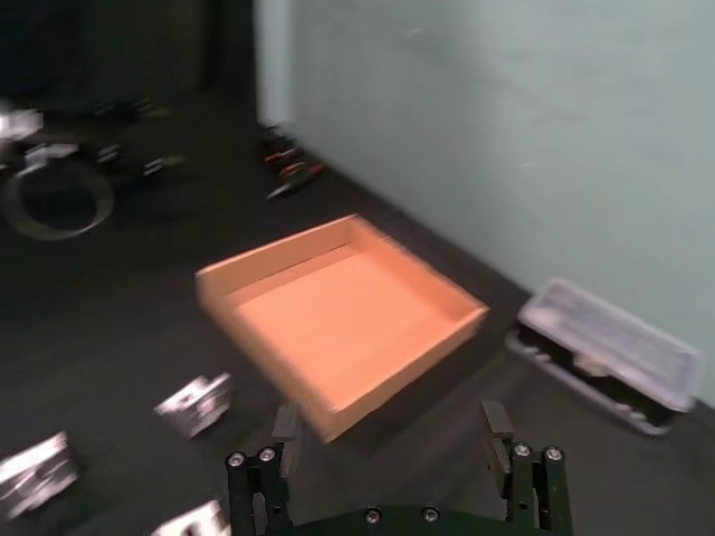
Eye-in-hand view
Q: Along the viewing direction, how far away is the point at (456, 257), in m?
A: It's roughly 0.574 m from the lens.
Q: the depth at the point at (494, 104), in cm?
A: The point at (494, 104) sits about 77.9 cm away.
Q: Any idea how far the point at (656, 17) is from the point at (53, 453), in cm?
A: 79.2 cm or so.
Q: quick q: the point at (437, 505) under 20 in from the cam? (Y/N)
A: Y
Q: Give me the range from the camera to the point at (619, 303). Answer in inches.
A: About 28.8 in from the camera.
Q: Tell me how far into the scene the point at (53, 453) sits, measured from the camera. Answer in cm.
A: Looks like 26.4 cm.
